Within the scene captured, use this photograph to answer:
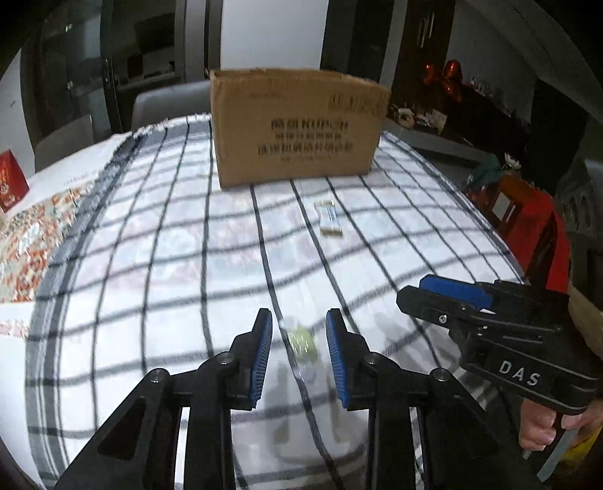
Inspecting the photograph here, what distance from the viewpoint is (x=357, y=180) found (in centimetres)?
34.0

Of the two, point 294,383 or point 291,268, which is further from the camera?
point 291,268

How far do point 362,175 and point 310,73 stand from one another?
0.206 meters

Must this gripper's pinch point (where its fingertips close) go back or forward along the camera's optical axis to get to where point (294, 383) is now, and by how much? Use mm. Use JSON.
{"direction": "forward", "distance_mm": 21}

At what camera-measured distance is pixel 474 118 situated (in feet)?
6.529

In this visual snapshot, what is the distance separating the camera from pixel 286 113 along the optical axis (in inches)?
9.22

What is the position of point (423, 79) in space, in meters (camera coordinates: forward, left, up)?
(1.692, -1.360, 1.928)

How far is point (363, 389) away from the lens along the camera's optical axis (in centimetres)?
6.7

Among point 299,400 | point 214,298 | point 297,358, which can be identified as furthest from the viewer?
point 214,298

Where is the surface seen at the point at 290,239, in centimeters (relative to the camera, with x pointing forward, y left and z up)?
(24.5, 0.9, 1.8)

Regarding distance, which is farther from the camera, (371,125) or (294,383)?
(371,125)

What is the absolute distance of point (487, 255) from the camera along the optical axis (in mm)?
264

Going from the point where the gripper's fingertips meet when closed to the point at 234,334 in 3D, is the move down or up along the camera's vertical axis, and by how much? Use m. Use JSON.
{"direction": "down", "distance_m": 0.027}

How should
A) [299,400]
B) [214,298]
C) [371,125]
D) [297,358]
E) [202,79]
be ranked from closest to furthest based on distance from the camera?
[299,400] → [297,358] → [214,298] → [371,125] → [202,79]

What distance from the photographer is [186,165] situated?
338 millimetres

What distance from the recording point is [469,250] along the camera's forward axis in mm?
265

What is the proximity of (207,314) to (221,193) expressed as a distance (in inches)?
6.77

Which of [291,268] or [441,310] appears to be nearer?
[441,310]

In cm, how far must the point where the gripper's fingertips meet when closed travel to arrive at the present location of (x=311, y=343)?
5.2

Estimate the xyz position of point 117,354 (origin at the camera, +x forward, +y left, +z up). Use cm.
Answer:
(14.1, 15.7, -8.5)

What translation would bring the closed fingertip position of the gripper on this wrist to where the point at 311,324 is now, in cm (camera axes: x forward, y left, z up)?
(5.4, -1.1, -2.1)

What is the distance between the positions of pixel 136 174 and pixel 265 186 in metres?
0.251

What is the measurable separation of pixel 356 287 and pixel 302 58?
56.45 inches

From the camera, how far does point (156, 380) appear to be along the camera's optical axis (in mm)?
62

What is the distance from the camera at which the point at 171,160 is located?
351 millimetres

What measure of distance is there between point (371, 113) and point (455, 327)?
28.3 cm

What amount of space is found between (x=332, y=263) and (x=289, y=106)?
0.186 metres
